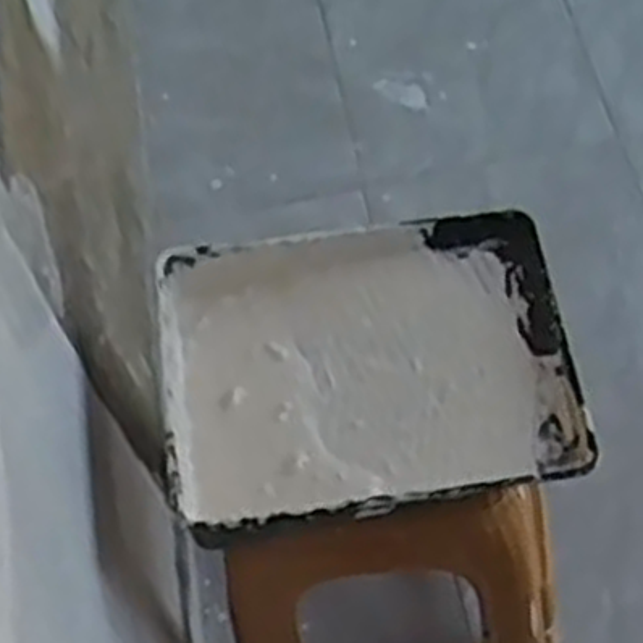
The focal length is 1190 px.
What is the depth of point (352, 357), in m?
1.04
